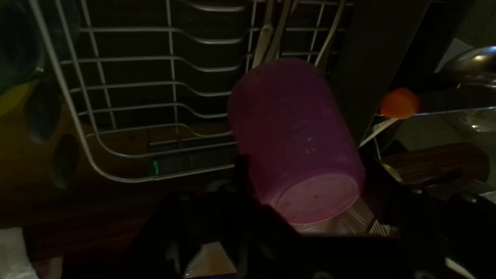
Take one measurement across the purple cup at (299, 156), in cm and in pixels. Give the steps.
Real span ≈ 9.8 cm
Edge pixels: (259, 66), (327, 218)
Span in the image = √((327 − 259)² + (218 − 66)²) = 167 px
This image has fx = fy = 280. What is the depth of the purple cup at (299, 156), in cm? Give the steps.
Distance from the camera = focal length × real span / span in the image = 280 × 9.8 / 167 = 16.4 cm
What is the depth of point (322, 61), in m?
0.37
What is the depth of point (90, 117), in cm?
28.2
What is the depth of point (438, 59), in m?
0.29
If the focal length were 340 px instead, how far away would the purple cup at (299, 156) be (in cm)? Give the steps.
Distance from the camera = focal length × real span / span in the image = 340 × 9.8 / 167 = 20.0 cm
